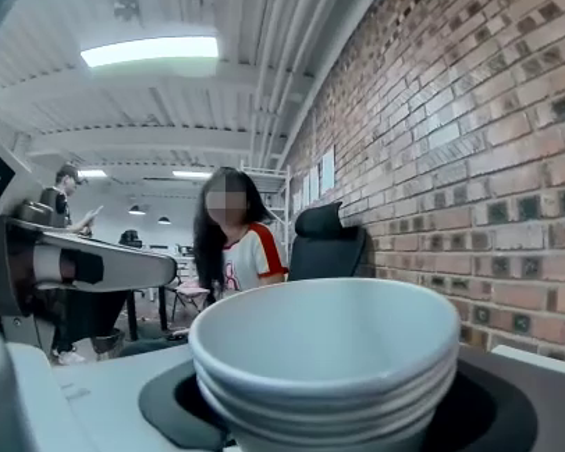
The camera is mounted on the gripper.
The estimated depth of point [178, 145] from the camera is 129.4 in.
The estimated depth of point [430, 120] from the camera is 18.7 in.
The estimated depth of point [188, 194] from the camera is 166.2 in.
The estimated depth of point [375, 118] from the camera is 30.6 in.
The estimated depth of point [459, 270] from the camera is 14.8 in.
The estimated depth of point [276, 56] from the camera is 67.8 in.
